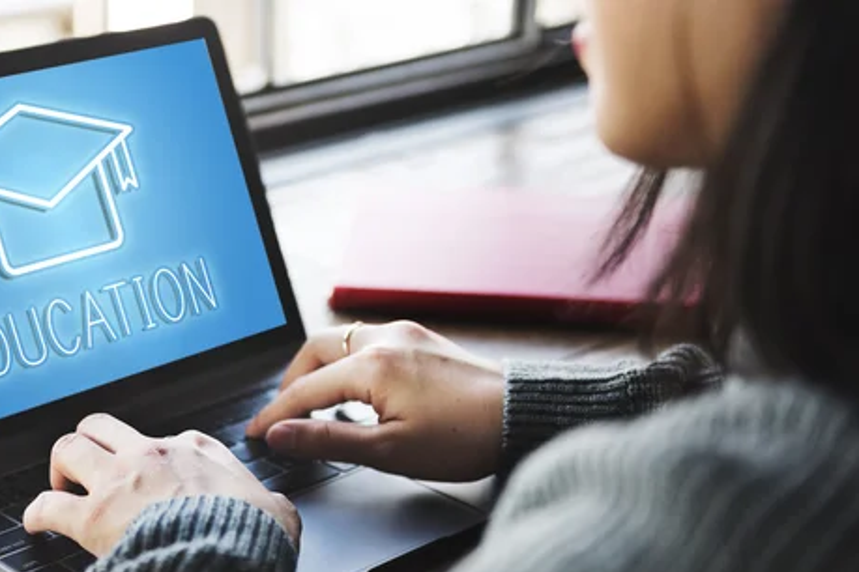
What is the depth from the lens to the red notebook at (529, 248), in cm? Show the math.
Edges: (346, 244), (667, 260)
Real size across the line of sight: about 19.6 cm
Apparent size = sqrt((667 - 346)^2 + (260 - 244)^2) = 321 px
Focal length: about 2460 px
Distance = focal length * real size / apparent size = 2460 * 19.6 / 321 = 150.2 cm
